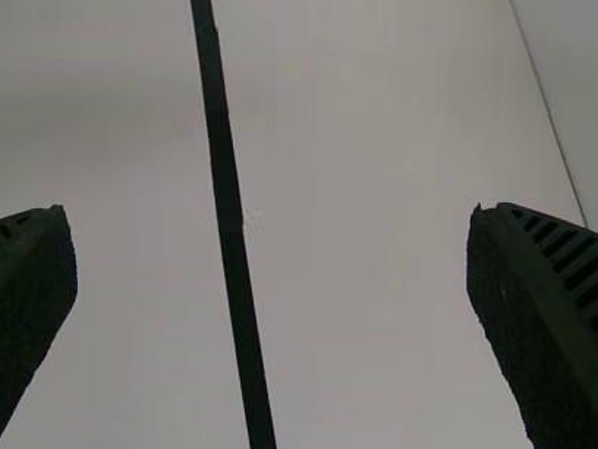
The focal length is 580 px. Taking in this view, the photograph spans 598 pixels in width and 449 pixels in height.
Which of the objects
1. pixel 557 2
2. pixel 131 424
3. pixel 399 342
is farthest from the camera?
pixel 557 2

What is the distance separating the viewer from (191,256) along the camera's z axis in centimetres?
43.3

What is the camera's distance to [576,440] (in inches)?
2.81

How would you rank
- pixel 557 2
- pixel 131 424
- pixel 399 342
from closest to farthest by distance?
pixel 131 424 < pixel 399 342 < pixel 557 2

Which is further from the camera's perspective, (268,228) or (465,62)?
(465,62)

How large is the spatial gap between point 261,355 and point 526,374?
0.35m

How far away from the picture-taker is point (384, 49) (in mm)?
523

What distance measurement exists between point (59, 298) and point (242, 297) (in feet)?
1.06

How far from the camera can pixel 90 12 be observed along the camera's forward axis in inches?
18.73

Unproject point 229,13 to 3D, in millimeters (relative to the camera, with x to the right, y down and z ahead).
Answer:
(-62, -187, 501)

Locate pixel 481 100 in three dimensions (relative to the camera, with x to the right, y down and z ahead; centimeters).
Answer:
(17.1, -11.6, 52.7)

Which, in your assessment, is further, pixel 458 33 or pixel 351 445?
pixel 458 33

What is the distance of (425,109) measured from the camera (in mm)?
512

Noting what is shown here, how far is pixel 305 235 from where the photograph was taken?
454 mm

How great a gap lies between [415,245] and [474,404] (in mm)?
128

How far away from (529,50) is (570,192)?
14.9 cm

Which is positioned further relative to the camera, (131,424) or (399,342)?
(399,342)

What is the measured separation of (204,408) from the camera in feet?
1.32

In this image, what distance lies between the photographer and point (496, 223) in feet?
0.34

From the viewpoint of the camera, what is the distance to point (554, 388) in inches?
3.04

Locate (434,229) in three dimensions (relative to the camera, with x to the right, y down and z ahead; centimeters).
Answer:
(11.3, 0.4, 47.8)

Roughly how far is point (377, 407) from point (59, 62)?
0.36 meters

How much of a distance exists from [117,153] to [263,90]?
0.13m
